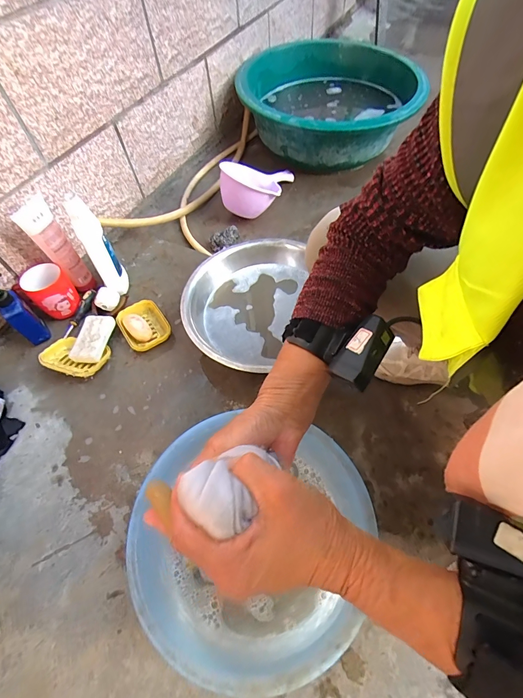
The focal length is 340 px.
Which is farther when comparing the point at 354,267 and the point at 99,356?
the point at 99,356

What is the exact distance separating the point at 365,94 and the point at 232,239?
2.493ft

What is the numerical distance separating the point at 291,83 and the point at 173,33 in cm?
53.5

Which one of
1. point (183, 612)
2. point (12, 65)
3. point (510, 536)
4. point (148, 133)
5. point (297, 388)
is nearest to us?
point (510, 536)

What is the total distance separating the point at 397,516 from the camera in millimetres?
526

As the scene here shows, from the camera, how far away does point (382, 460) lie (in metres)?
0.572

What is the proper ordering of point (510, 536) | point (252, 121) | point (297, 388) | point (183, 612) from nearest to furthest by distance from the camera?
point (510, 536), point (297, 388), point (183, 612), point (252, 121)

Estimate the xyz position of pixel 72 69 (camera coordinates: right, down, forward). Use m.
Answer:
(-0.373, -0.552, 0.667)

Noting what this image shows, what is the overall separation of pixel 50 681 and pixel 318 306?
1.936ft

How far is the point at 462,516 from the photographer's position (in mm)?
202

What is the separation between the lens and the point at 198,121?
3.396 feet

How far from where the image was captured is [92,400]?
0.656 metres

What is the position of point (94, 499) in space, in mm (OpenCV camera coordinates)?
(-276, 249, 559)

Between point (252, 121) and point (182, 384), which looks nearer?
point (182, 384)

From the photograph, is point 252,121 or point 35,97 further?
point 252,121

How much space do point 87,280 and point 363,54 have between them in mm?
1222

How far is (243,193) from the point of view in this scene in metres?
0.890

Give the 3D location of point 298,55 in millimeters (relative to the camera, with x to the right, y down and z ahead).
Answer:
(129, -1023, 1178)

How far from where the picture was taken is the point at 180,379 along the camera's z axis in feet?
2.225

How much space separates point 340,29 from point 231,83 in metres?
1.046

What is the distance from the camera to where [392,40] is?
6.342 feet

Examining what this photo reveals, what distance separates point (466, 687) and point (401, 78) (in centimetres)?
137.0

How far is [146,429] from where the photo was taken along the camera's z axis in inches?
24.37
